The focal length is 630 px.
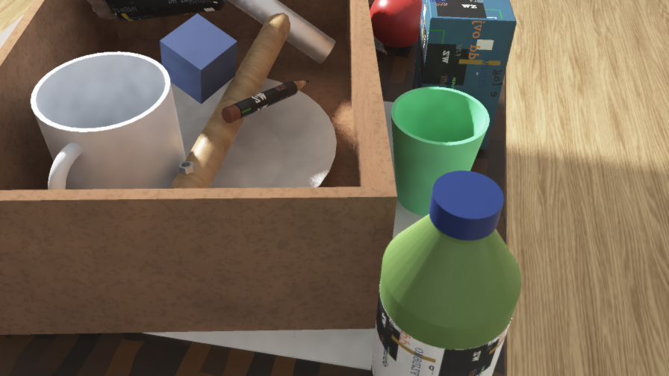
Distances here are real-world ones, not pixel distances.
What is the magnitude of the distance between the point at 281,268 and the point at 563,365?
3.432 feet

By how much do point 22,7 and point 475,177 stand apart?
2.45m

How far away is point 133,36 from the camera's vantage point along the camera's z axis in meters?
0.67

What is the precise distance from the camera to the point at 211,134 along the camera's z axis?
18.71 inches

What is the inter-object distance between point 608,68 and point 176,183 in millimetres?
1941

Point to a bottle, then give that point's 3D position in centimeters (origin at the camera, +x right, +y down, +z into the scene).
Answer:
[447, 286], at (4.9, 4.3, 27.3)

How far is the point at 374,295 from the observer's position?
0.39m

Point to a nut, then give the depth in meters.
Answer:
[187,167], 0.440 meters

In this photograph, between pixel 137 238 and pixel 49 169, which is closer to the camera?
pixel 137 238

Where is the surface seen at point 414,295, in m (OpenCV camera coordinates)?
(0.036, 0.048, 0.280)

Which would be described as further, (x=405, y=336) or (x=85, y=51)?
(x=85, y=51)

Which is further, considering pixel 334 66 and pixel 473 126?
pixel 334 66

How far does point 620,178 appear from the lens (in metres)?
1.66

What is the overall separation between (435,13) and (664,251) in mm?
1247

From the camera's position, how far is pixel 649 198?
1.60 meters

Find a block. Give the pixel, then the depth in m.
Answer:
(198, 57), 0.482 m

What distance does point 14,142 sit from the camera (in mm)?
437

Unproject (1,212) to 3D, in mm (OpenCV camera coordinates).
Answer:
(-175, 13, 330)

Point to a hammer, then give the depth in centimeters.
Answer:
[250,82], 52.5 centimeters

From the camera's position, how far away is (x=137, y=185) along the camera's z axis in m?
0.44

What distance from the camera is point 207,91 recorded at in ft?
1.66
